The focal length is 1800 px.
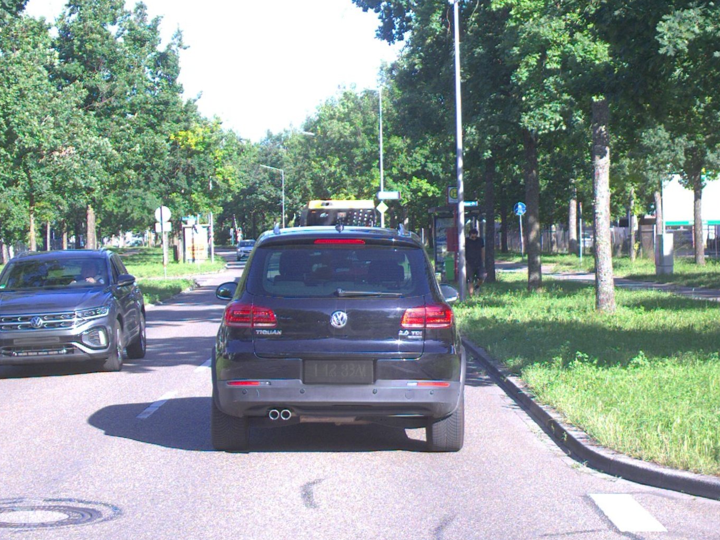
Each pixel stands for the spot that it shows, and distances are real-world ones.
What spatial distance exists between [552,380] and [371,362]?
5.98 metres

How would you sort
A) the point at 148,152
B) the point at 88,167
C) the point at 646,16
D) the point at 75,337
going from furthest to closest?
1. the point at 148,152
2. the point at 88,167
3. the point at 75,337
4. the point at 646,16

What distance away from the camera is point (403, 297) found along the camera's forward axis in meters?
12.1

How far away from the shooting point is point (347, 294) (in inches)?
474

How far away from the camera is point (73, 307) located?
72.6 feet

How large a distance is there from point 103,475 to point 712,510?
4.02m

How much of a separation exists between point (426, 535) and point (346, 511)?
3.06ft

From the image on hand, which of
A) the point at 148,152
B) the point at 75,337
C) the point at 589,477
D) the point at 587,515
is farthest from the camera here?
the point at 148,152

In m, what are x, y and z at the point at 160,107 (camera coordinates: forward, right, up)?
(59.70, -6.60, 5.34)

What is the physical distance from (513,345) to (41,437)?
1031cm

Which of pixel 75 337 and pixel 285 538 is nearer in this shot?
pixel 285 538

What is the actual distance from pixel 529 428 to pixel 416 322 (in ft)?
11.0

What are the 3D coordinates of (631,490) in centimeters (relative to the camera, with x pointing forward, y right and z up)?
(1141, 172, -139)

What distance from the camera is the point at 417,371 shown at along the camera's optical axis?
12081 mm

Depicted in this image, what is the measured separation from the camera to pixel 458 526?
9.96 meters

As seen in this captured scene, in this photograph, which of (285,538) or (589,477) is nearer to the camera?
(285,538)

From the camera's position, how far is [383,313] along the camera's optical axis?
1219 centimetres

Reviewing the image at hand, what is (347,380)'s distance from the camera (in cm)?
1194

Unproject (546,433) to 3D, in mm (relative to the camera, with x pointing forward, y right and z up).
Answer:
(14760, 1525, -1332)

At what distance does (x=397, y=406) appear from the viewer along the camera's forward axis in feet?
39.6

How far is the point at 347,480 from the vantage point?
38.9 feet

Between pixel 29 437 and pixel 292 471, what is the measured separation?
3539mm

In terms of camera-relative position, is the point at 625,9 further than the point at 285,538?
Yes
